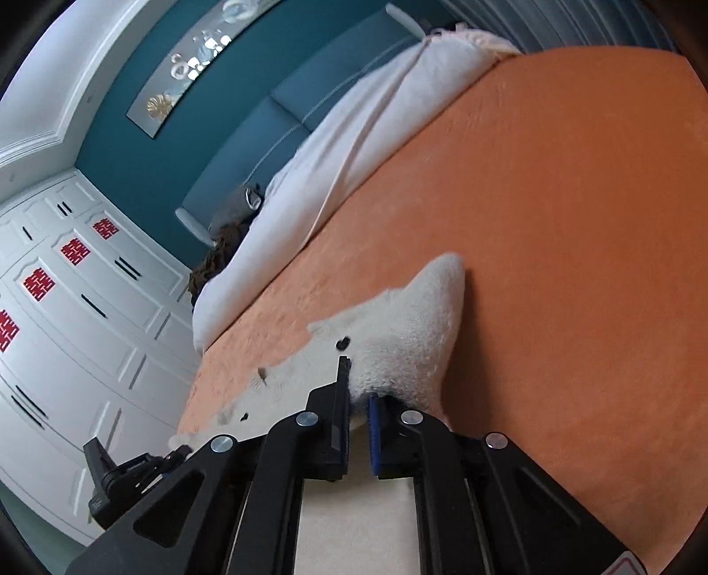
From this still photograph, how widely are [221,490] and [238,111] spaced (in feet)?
5.73

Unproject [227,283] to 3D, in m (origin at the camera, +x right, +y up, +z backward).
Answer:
(-0.400, 0.046, -0.788)

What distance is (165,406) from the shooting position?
1123mm

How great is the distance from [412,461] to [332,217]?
0.67 meters

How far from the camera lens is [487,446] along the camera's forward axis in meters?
0.07

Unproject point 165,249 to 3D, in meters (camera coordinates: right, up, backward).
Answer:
(-1.502, 0.385, -1.763)

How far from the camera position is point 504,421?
13.0 cm

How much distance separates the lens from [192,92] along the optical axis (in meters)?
1.11

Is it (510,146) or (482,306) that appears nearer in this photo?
(482,306)

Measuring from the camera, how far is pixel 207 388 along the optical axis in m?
0.63

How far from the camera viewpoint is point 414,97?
0.63m

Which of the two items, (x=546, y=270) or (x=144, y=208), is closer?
(x=546, y=270)

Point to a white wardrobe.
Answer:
(66,309)

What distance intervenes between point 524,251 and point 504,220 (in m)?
0.05

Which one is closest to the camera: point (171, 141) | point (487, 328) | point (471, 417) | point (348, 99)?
point (471, 417)

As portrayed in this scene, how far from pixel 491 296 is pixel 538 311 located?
4.4cm

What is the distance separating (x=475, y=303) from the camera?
20.1 centimetres

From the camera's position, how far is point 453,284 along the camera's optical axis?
18.6cm
